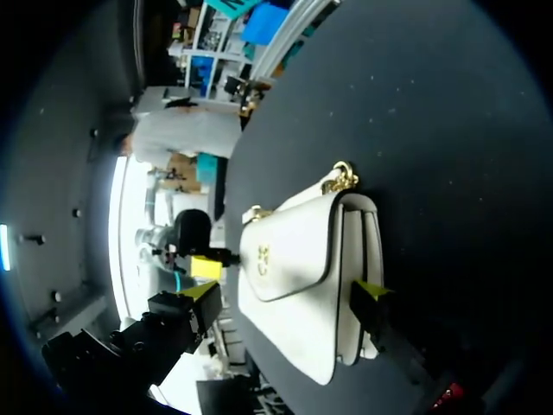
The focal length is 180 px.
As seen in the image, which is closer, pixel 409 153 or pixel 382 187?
pixel 409 153

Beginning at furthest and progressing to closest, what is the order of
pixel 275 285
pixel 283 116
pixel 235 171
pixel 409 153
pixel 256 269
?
pixel 235 171 → pixel 283 116 → pixel 256 269 → pixel 275 285 → pixel 409 153

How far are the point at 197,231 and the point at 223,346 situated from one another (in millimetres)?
1703

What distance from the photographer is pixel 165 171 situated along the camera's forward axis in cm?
125.8

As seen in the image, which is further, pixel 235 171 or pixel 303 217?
pixel 235 171

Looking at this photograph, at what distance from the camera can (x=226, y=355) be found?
52.43 inches

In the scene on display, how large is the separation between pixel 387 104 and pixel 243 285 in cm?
26.9

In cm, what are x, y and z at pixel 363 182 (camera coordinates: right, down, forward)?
(6.1, -2.6, 13.5)

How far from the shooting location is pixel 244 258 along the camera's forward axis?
24.5 cm

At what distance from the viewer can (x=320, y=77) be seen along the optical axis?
0.185 metres

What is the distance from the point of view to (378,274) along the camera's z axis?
0.101 m

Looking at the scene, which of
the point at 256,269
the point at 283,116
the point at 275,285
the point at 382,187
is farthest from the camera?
the point at 283,116

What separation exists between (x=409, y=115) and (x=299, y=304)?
154 millimetres

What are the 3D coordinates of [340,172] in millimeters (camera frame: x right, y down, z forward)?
(47, -36, 148)

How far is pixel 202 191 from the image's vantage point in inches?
89.50

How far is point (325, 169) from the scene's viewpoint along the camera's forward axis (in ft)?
0.588

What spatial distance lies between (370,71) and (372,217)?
13.4cm

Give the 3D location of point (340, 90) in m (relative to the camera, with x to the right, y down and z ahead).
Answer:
(0.058, -0.131, 0.154)

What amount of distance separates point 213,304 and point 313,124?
0.208m

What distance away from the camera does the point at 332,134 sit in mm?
169

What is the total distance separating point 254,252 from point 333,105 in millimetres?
187

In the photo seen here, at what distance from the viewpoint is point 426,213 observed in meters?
0.087

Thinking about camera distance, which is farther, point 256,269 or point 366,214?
point 256,269
